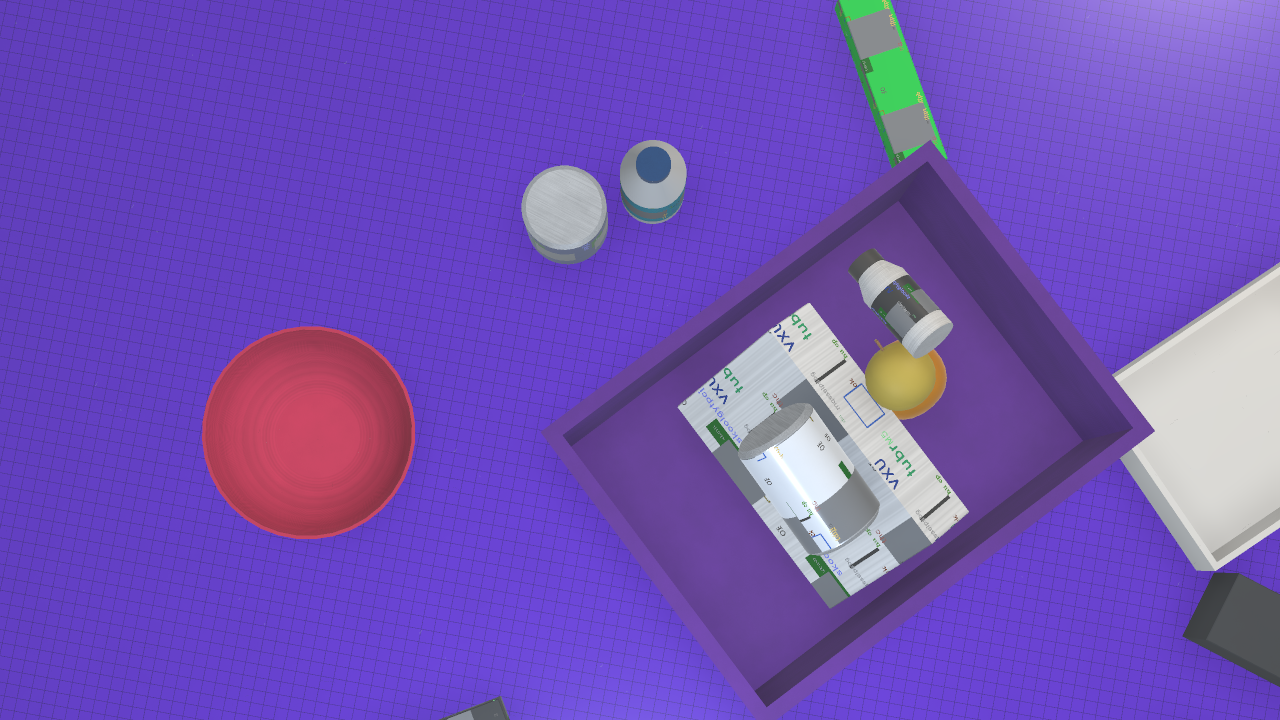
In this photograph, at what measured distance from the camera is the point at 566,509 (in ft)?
6.948

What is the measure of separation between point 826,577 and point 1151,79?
1.808 ft

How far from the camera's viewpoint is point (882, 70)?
2.109m

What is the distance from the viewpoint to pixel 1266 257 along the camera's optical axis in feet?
7.011

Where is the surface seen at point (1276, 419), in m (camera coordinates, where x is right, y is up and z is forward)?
(0.577, -0.054, 2.122)

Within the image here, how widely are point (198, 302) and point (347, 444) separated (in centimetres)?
18.9

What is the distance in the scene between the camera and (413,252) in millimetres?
2137

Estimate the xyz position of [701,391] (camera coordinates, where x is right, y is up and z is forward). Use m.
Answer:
(0.054, -0.028, 2.058)

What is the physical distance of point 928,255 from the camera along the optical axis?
7.001ft

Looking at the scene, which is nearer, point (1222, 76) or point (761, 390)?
point (761, 390)

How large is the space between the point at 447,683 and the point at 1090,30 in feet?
2.747

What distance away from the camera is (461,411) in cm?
212.5

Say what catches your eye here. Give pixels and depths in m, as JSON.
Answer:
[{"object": "bowl", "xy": [308, 432], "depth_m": 2.119}, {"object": "box", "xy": [858, 429], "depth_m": 1.970}]

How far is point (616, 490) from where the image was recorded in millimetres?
2116

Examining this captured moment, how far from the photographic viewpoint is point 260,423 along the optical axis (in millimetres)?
2116

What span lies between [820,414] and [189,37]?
27.01 inches

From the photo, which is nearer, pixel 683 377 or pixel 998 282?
pixel 998 282
